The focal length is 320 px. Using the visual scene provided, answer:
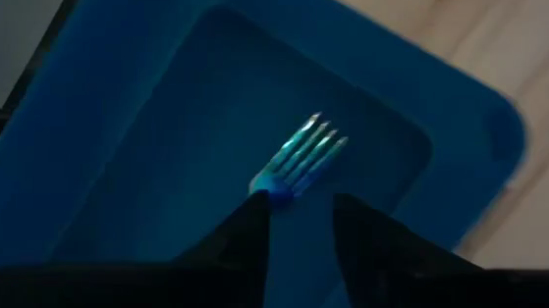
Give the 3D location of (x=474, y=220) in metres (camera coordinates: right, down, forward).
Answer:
(0.068, 0.022, 0.105)

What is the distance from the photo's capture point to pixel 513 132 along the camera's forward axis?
0.348ft

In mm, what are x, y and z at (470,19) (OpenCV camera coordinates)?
(106, -73, 167)

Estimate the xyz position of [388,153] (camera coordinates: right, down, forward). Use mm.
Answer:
(63, 0, 175)

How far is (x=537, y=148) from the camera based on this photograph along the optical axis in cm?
15.8

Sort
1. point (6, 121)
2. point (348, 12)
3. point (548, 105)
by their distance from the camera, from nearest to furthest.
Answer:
point (348, 12) → point (548, 105) → point (6, 121)

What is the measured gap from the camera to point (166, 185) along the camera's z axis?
0.204 metres

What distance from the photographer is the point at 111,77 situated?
17.9 centimetres

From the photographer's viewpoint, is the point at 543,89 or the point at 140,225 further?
the point at 140,225

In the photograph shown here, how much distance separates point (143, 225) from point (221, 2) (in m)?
0.150

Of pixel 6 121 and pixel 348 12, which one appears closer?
pixel 348 12

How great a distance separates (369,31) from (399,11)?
0.065 metres

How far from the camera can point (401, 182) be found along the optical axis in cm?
17.3

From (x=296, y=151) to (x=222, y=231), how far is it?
4.48 inches

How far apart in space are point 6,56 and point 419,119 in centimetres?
29.1

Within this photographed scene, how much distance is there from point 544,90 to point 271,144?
0.479 feet

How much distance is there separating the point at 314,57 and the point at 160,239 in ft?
0.485

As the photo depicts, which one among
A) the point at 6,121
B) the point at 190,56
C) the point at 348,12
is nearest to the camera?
the point at 348,12

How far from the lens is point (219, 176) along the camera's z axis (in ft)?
0.645

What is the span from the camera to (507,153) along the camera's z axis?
10.8cm

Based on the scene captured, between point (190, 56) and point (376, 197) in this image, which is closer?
point (376, 197)

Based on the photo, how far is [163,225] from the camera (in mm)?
204

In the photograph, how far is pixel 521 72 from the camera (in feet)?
0.528
